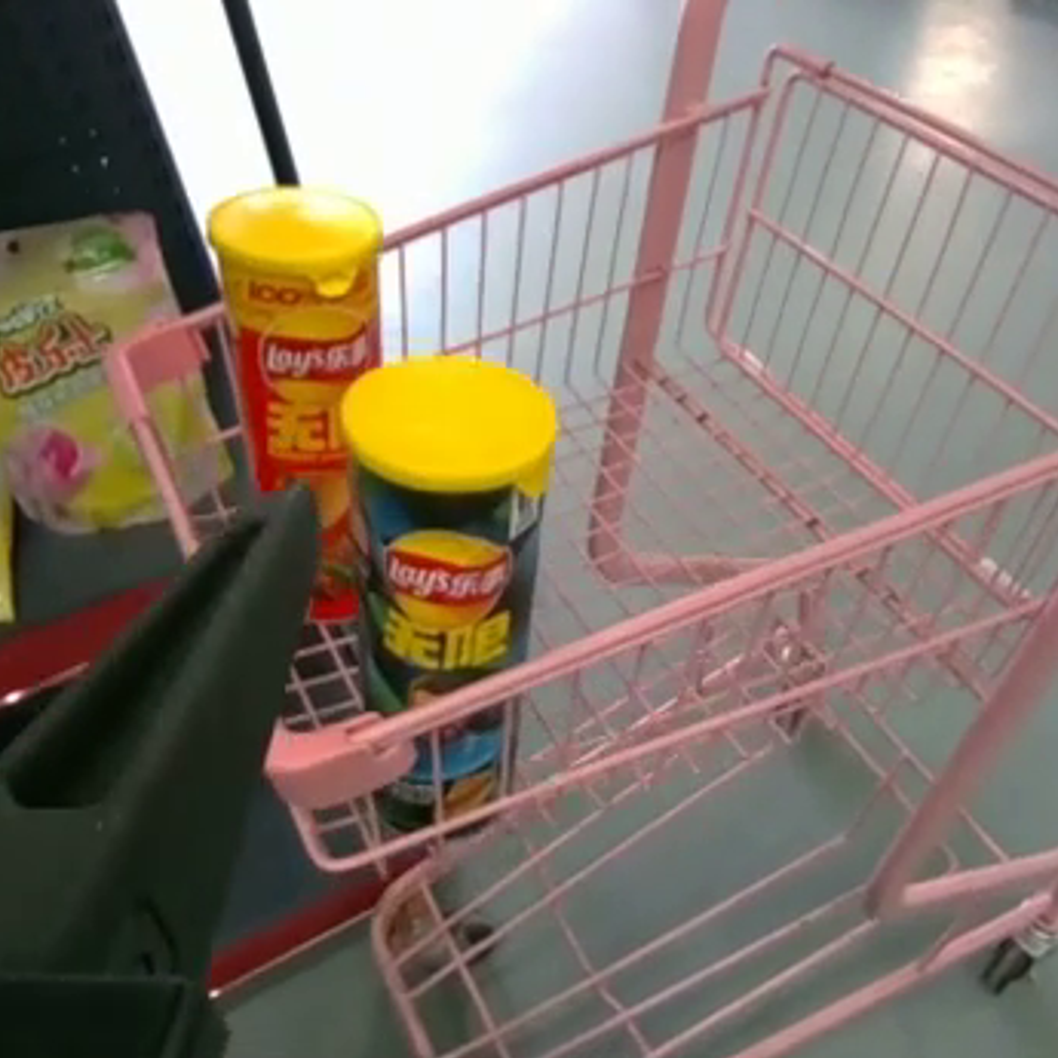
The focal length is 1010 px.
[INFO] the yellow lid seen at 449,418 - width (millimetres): 65
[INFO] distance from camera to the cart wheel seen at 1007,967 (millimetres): 963
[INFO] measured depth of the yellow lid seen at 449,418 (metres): 0.31
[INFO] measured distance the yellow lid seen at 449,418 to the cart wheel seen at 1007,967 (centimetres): 89
